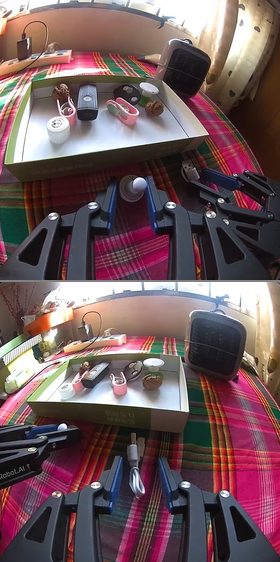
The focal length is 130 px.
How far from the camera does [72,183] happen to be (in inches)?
4.36

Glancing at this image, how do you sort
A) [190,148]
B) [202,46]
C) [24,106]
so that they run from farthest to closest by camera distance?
[202,46] → [190,148] → [24,106]

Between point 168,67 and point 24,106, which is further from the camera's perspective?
point 168,67

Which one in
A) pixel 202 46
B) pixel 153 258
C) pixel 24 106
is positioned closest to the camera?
pixel 153 258

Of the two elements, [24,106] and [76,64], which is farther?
[76,64]

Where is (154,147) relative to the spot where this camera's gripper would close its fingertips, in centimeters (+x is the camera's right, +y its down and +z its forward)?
(2.4, -3.3, 0.6)

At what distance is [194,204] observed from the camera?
5.43 inches

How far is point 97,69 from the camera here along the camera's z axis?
28.9cm

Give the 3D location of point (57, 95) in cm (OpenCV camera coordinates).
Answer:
(-11.5, -6.4, 15.3)

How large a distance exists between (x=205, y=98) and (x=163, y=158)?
0.339 meters

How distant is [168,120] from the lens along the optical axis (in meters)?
0.224

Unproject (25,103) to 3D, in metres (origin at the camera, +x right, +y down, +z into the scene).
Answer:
(-0.147, -0.051, 0.120)

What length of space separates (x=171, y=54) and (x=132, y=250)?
0.321m

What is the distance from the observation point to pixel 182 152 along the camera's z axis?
18.5 centimetres

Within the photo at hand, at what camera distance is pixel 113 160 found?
4.79 inches

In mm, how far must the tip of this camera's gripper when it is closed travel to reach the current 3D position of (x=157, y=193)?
41

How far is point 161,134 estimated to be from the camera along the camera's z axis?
0.640ft

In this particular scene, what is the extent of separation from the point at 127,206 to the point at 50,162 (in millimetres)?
80

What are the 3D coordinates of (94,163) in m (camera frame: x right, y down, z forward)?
(-0.041, 0.021, 0.113)

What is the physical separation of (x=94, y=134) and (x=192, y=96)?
0.262 metres

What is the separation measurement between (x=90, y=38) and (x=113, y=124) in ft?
1.537

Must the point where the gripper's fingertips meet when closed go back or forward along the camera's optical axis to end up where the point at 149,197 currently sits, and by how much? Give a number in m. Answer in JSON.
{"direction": "back", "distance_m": 0.037}

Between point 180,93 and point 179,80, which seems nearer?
point 179,80

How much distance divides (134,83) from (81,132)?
5.36 inches

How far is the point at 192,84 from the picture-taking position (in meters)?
0.278

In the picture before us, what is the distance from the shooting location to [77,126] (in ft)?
0.508

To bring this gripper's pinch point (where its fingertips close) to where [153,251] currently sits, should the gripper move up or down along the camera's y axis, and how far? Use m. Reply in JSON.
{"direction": "down", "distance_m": 0.063}
